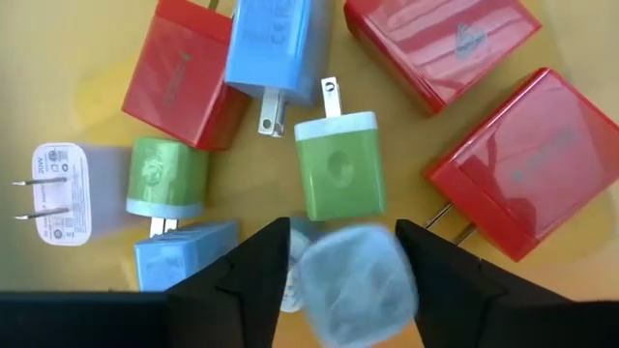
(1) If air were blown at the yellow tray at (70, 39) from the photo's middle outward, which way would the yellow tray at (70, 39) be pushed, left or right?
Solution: left
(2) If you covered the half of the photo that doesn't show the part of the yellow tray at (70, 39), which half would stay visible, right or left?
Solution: left
